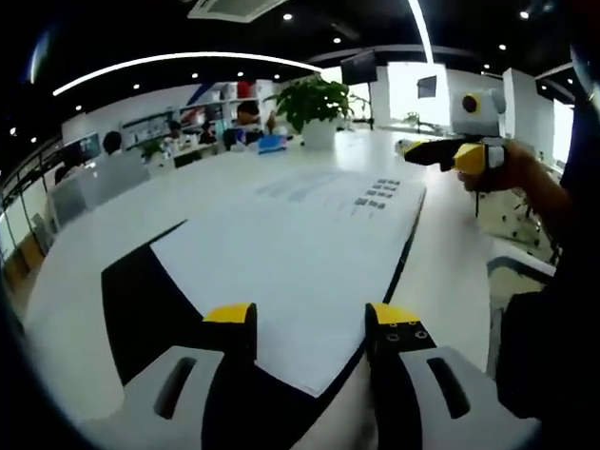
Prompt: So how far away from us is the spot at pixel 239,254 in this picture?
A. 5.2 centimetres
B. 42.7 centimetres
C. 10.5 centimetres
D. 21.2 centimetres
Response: D

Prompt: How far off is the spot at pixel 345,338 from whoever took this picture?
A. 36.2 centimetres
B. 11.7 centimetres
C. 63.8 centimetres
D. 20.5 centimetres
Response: B

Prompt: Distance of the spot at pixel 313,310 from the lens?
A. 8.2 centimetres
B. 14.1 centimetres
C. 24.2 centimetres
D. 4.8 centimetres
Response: B

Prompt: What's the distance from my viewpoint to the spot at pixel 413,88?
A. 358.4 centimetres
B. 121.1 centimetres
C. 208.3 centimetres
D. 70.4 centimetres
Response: A

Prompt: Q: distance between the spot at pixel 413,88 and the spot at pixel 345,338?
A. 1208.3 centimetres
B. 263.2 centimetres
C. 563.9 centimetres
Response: C

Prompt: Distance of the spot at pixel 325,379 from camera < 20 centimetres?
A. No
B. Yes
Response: B

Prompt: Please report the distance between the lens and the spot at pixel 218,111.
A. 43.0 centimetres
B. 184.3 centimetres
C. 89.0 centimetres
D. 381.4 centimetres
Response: D

